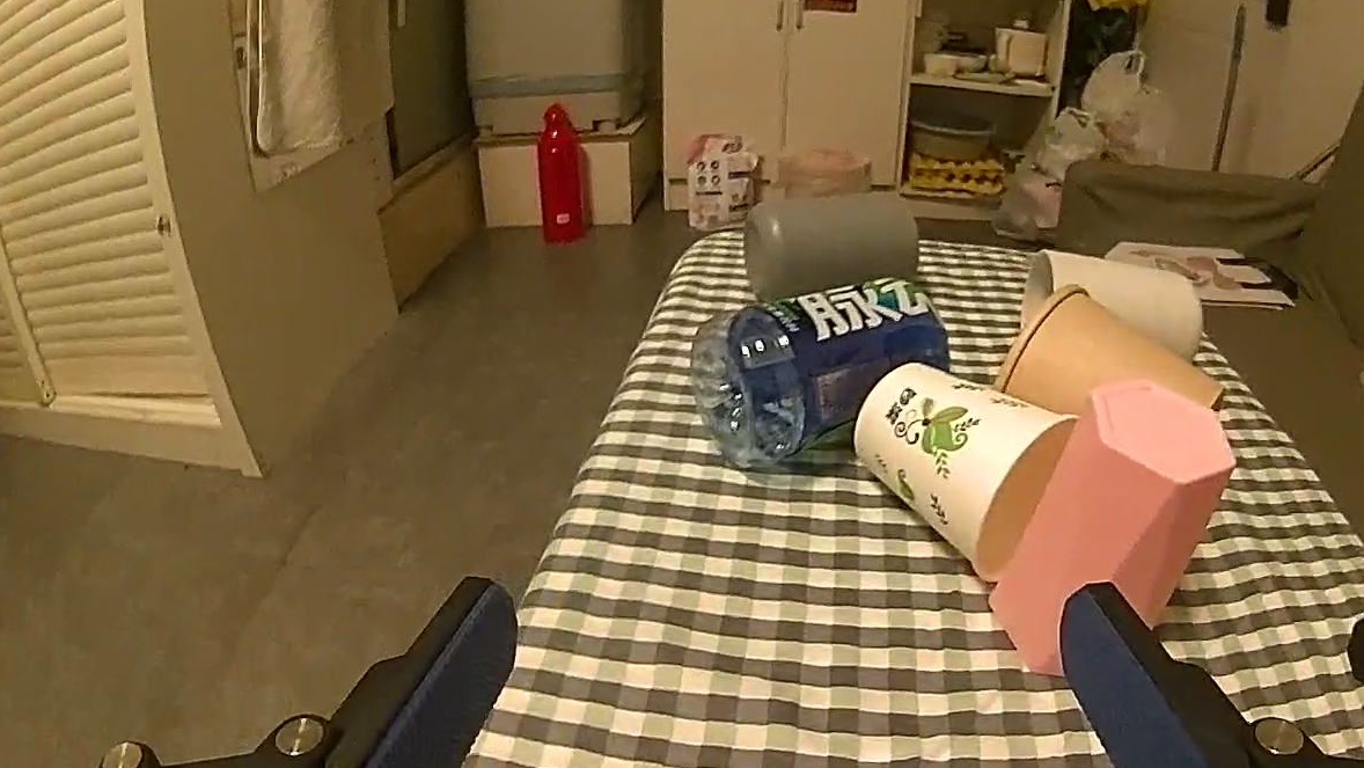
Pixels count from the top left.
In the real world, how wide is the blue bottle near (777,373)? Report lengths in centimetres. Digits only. 6.1
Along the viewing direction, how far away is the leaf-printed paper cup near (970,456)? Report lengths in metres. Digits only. 0.248
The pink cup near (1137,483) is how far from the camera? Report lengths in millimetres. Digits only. 187
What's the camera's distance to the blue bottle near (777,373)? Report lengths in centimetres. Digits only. 29.6
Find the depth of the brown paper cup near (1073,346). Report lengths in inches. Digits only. 11.3
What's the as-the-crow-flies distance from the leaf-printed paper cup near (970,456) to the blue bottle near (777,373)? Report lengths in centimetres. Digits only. 9.0
